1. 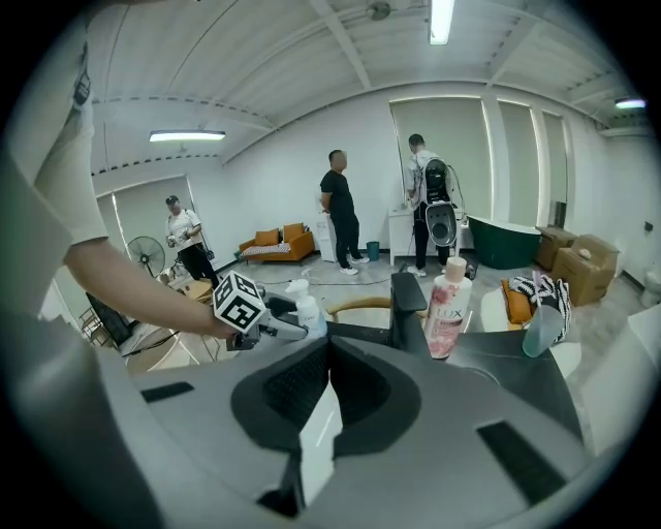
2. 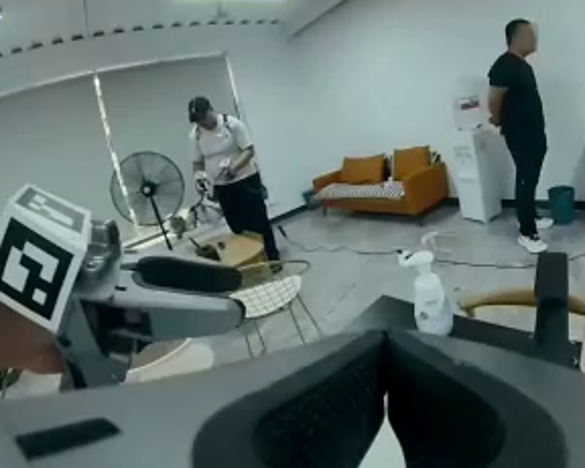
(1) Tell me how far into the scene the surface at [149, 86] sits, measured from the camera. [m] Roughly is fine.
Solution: 3.5 metres.
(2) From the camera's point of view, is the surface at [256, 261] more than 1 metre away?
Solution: Yes.
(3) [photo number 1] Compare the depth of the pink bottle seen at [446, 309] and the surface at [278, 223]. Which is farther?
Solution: The surface at [278, 223].
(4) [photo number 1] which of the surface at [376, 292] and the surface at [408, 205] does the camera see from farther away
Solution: The surface at [408, 205].
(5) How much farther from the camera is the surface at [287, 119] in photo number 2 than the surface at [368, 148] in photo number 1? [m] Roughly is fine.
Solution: 2.2 metres.
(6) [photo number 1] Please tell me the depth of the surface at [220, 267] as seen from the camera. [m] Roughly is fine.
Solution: 3.4 metres.
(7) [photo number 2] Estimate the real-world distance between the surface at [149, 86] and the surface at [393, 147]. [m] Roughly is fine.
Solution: 3.0 metres.
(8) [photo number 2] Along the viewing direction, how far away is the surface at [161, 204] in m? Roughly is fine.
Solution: 3.4 metres.
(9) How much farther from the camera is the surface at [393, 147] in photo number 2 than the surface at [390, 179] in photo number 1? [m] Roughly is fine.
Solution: 1.1 metres.
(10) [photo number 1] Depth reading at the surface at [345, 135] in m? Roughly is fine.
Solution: 2.1 metres.
